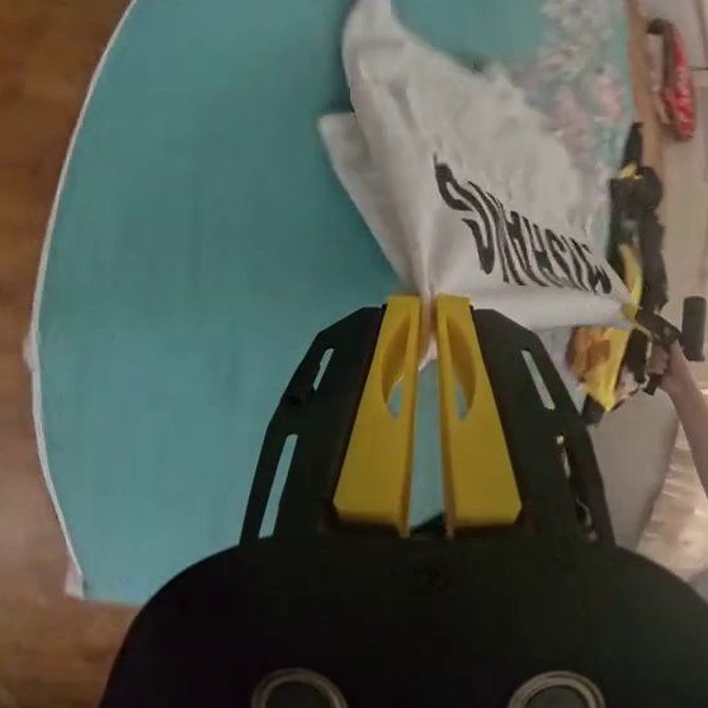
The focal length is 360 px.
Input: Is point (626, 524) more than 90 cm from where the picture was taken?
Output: Yes
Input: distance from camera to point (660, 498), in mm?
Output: 1749
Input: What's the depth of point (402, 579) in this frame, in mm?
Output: 51
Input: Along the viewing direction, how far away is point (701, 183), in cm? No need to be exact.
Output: 132
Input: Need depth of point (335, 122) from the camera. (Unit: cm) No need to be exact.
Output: 26
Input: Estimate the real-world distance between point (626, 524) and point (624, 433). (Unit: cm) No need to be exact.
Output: 75
